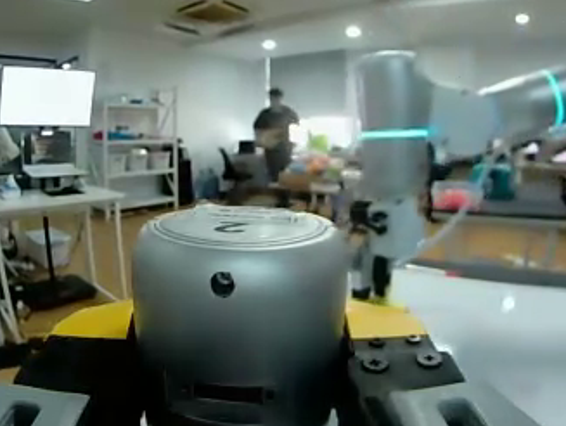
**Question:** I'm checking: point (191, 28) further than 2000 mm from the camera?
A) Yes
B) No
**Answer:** A

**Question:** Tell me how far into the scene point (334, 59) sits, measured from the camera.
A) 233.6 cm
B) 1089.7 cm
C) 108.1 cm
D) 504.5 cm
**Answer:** D

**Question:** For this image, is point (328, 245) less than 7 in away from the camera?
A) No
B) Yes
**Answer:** B

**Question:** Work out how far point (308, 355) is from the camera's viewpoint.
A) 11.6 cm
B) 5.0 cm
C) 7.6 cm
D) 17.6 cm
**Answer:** C

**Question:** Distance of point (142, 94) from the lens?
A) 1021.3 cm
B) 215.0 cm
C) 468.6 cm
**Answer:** C

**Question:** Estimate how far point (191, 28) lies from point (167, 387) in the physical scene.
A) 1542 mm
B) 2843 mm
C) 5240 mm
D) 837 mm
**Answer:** C

